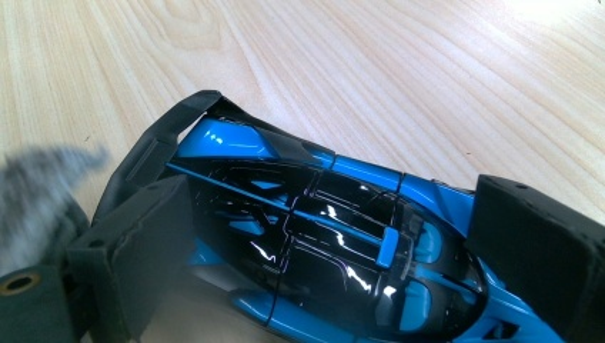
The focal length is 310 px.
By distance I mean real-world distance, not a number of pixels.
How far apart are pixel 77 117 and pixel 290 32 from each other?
12.2 cm

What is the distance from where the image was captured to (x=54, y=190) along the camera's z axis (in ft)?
0.444

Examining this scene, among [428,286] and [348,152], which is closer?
[428,286]

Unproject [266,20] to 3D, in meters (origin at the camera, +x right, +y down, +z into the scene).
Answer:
(-0.021, -0.091, 0.186)

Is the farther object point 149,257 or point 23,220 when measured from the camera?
point 23,220

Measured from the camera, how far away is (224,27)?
0.185 meters

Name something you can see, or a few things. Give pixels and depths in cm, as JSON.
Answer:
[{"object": "grey cloth", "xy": [40, 189], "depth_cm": 13.6}]

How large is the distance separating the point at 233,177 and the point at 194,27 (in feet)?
0.428

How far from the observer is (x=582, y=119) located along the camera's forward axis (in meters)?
0.144

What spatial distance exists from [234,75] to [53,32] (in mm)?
123

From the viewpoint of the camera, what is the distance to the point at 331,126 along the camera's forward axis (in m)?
0.147

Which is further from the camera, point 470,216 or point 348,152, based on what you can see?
point 348,152

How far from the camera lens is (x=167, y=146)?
0.105m

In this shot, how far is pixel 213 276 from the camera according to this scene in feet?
0.282

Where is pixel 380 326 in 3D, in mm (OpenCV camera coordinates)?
(21, 41, 82)

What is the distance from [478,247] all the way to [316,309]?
4.7 centimetres

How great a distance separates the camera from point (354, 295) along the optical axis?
0.082 m

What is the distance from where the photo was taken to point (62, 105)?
0.523 ft
